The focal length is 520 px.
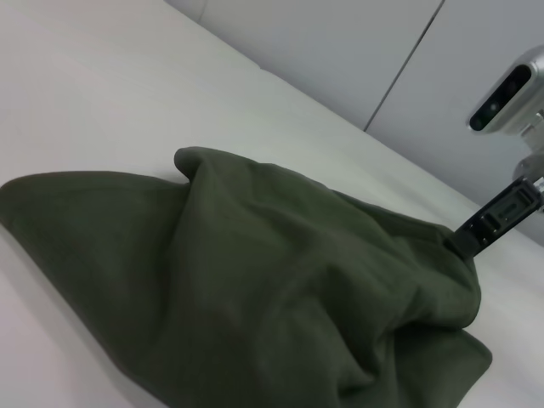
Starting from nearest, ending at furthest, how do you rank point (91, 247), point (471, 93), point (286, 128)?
1. point (91, 247)
2. point (286, 128)
3. point (471, 93)

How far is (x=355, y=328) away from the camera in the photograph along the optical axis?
0.275m

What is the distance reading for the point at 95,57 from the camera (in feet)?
1.837

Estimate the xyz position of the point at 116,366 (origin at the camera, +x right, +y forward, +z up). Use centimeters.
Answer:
(-6.5, 22.8, -7.0)

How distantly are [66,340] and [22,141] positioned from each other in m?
0.174

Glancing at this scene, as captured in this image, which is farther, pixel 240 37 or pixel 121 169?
pixel 240 37

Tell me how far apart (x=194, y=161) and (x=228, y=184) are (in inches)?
1.08

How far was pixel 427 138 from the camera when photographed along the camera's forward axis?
878 millimetres

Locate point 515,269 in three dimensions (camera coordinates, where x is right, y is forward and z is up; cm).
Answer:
(30.8, 64.7, -7.6)

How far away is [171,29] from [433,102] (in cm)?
44.7

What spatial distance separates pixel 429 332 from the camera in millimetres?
363

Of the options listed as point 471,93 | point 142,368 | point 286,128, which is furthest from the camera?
point 471,93

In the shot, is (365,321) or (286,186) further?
(286,186)

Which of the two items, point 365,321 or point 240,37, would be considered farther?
point 240,37

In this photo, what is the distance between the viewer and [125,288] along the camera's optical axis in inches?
10.11

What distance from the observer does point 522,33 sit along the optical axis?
2.582 ft

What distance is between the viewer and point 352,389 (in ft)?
0.847

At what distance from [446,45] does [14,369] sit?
2.650 feet

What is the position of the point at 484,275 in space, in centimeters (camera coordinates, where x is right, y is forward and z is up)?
(24.1, 57.6, -7.5)

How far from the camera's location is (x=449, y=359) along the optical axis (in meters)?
0.346

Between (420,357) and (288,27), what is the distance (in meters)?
0.748

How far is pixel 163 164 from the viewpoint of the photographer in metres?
0.417

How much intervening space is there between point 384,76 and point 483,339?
1.837 ft
